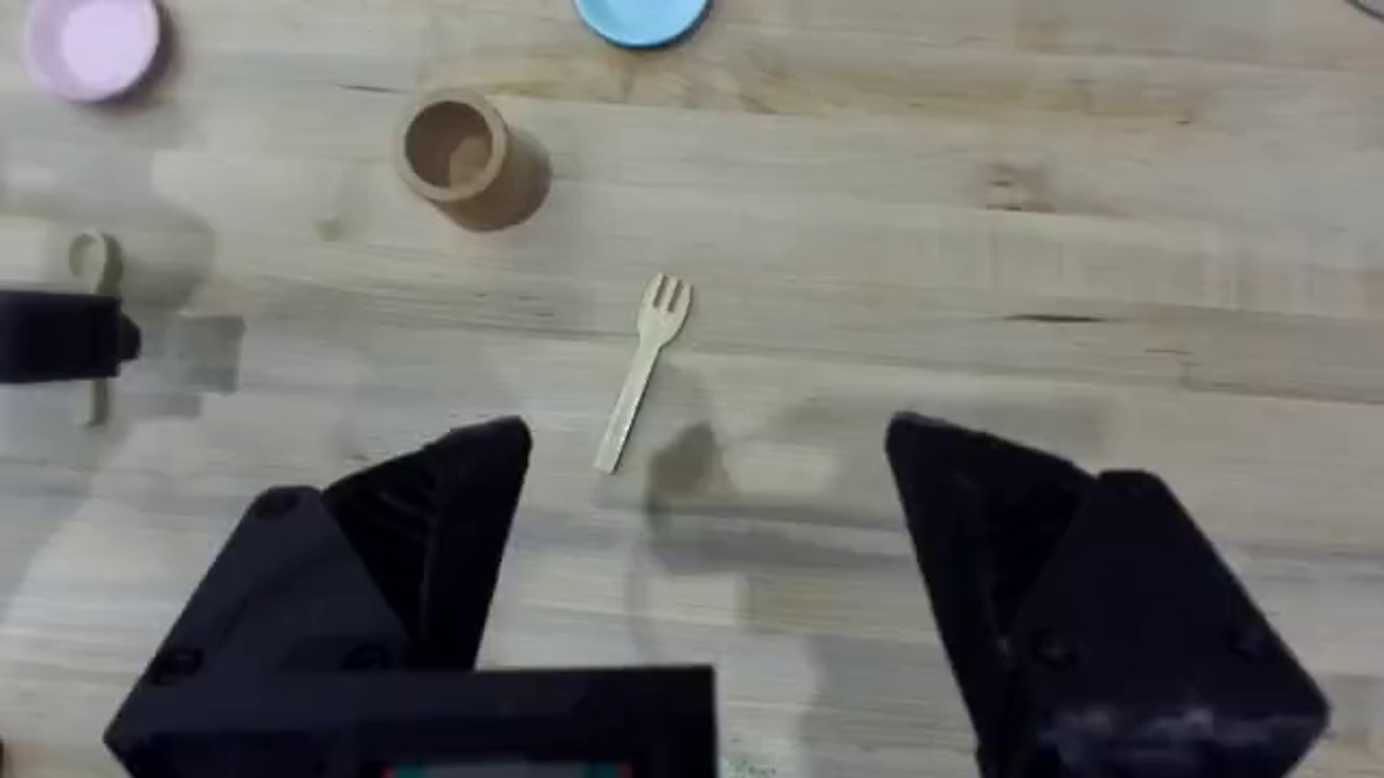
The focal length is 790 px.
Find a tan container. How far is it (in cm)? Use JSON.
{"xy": [472, 163], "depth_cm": 42.6}
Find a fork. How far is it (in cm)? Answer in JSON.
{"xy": [664, 305], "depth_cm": 43.3}
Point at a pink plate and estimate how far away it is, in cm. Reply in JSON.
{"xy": [89, 35], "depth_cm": 45.8}
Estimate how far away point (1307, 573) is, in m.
0.410
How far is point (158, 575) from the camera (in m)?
0.437
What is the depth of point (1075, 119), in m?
0.435
